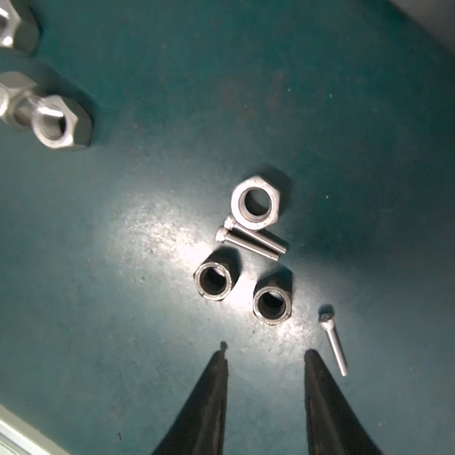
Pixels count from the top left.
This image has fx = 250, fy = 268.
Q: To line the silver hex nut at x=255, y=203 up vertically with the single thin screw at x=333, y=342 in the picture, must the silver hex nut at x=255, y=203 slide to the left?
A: No.
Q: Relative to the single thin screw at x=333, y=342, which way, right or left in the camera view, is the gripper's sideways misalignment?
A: Left.
